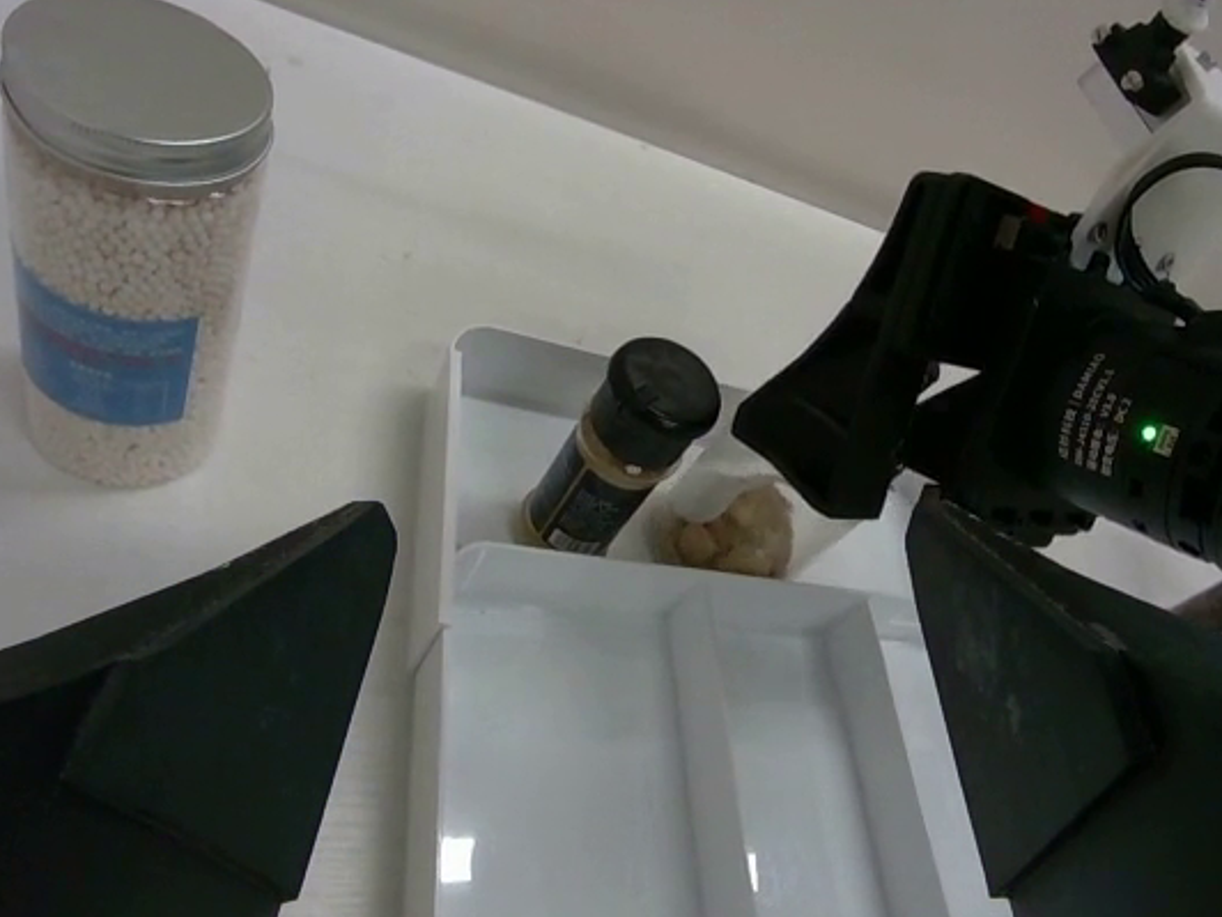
the black cap located at (658, 401) physical width (cm) = 4.4
straight-line distance the silver cap located at (132, 88) to the black cap located at (658, 401) (cm) = 16.4
the black cap located at (658, 401) depth estimate (cm) = 29.0
range to the silver cap located at (132, 88) (cm) = 21.0
